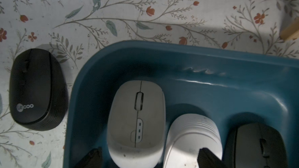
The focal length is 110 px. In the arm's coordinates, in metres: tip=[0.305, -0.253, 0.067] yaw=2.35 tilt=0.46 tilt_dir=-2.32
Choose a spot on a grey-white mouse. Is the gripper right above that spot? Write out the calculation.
Grey-white mouse: pixel (136, 122)
Spot straight below the gripper: (149, 143)
Error right in the picture ≈ -0.013 m
Error up in the picture ≈ 0.020 m
Picture right, in the arm's axes = (cos(yaw), sin(yaw)) = (cos(2.35), sin(2.35)) = (-0.703, 0.711)
Picture up, in the arm's axes = (-sin(yaw), cos(yaw)) = (-0.711, -0.703)
Move = error right × picture right + error up × picture up = -0.013 × (-0.703, 0.711) + 0.020 × (-0.711, -0.703) = (-0.005, -0.023) m
New position = tip + move = (0.305, -0.253) + (-0.005, -0.023) = (0.300, -0.276) m
Length of the move = √((-0.005)² + (-0.023)²) = 0.024 m
Lined up (within 0.02 m)? 0.024 ≥ 0.02, so no
